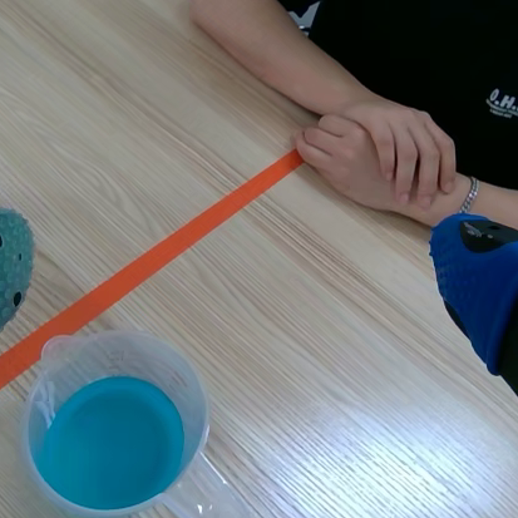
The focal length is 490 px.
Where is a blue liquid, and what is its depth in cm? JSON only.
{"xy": [112, 452], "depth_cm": 29.9}
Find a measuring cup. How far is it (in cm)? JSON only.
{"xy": [198, 496], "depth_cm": 31.5}
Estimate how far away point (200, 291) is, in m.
0.41
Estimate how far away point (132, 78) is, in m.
0.55
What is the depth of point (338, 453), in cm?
35.5
